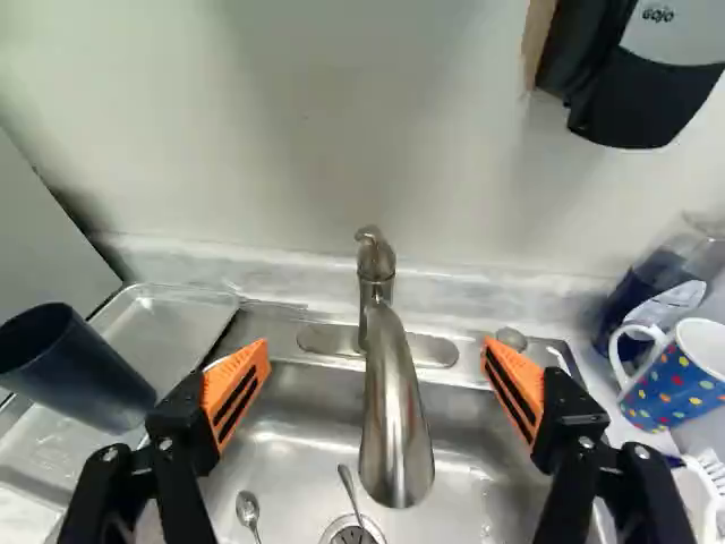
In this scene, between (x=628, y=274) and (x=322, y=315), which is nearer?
(x=628, y=274)

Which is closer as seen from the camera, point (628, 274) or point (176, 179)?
point (628, 274)

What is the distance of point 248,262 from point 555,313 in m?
0.525

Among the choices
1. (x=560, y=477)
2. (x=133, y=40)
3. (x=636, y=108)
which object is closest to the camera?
(x=560, y=477)

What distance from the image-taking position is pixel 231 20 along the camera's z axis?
271 mm

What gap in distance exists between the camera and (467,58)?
267 millimetres

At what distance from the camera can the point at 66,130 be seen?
37.5 cm

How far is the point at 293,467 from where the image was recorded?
49.1 centimetres

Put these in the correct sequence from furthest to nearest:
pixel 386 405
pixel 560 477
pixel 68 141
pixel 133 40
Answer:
1. pixel 68 141
2. pixel 133 40
3. pixel 386 405
4. pixel 560 477

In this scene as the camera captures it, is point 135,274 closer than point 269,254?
No

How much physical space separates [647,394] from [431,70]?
0.449 meters

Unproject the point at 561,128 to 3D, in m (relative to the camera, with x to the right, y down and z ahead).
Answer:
(0.208, -0.169, 0.295)

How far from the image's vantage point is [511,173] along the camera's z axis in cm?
33.5

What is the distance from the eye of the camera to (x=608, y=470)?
98mm

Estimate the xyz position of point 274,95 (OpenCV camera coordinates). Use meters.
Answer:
(-0.114, -0.217, 0.313)

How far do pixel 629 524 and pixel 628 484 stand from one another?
0.57 inches

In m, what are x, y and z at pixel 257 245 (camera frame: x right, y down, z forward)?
(-0.202, -0.065, 0.475)

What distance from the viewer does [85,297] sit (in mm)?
432

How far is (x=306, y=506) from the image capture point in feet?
1.505

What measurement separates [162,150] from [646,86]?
0.549m

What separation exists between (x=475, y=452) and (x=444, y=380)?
186mm

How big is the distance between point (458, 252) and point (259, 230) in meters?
0.326

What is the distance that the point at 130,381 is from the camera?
331 millimetres
